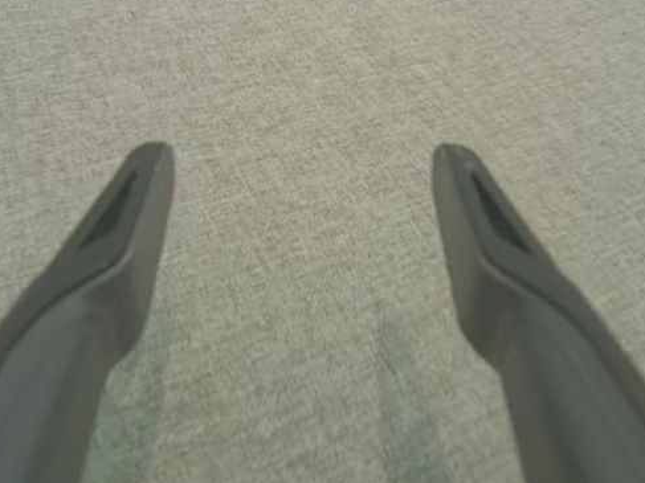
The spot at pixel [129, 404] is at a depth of twelve centimetres.
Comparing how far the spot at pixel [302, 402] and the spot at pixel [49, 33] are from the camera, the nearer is the spot at pixel [302, 402].
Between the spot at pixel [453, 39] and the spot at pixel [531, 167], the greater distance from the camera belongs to the spot at pixel [453, 39].
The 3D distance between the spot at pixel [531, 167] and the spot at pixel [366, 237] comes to six centimetres.
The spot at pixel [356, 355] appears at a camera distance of thirteen centimetres.
